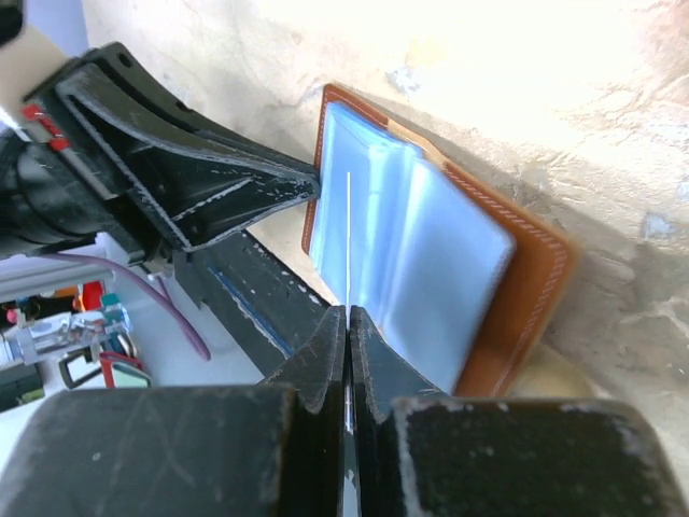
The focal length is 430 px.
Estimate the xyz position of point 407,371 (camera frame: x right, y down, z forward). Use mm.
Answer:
(11, 22, 88)

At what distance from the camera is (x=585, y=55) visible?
0.13 metres

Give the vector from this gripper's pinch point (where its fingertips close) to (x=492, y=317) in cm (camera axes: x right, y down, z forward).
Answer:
(5.5, 0.2, 1.5)

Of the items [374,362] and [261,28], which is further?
[261,28]

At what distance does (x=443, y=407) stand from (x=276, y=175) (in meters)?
0.20

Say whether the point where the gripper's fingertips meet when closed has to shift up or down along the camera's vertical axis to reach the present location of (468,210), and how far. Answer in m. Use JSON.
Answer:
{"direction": "up", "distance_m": 0.038}

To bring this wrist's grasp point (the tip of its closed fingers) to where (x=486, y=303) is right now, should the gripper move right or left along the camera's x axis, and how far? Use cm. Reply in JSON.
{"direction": "right", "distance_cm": 5.0}

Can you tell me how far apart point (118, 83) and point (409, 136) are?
0.14 m

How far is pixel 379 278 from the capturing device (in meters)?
0.20

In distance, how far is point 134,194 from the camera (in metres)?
0.21

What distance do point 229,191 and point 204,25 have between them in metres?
0.16

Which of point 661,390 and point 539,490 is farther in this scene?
point 661,390

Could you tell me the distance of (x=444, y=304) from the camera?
0.17m

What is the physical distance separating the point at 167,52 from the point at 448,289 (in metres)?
0.34

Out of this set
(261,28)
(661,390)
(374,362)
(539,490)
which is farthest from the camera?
(261,28)

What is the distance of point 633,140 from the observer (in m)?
0.13

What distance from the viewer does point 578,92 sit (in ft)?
0.44

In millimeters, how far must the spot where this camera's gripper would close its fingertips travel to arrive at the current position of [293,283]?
148

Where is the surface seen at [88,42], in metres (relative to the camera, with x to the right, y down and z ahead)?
(-0.338, -0.284, 0.534)

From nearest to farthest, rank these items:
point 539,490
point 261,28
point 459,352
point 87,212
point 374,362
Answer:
1. point 539,490
2. point 374,362
3. point 459,352
4. point 87,212
5. point 261,28

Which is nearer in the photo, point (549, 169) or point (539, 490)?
point (539, 490)

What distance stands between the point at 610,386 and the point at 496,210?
0.07m

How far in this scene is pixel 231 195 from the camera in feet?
0.76

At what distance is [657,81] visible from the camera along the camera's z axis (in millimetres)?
119

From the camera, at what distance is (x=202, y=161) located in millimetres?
215

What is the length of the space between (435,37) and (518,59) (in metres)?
0.04

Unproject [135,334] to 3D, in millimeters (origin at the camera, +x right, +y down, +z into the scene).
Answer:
(-370, 118, 714)
